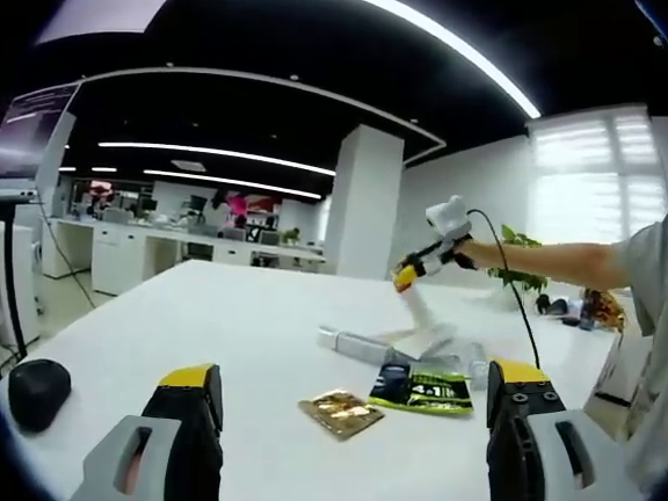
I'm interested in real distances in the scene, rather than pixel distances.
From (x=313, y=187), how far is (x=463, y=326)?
16.897 ft

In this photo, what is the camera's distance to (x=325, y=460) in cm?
13.9

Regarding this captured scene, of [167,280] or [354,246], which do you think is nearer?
[167,280]

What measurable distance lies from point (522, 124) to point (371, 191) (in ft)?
7.540

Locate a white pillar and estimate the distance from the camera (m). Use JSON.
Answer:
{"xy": [361, 200], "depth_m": 3.193}

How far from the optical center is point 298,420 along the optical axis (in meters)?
0.186

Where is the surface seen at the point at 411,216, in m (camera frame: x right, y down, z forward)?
(1.232, -0.551, 3.788)

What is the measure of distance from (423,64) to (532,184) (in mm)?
1745

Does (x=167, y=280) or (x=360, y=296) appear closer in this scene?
(x=167, y=280)

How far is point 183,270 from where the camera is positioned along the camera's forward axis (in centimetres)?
70.5

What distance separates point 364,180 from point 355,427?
10.580ft

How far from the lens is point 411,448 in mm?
155

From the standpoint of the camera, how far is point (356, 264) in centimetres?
323.2

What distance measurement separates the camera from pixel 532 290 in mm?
839

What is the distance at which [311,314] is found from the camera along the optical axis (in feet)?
1.734

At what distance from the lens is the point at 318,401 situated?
21.8cm

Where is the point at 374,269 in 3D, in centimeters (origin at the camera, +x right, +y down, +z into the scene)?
(54.3, 26.1, 331.6)

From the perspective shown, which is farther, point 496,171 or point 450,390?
point 496,171
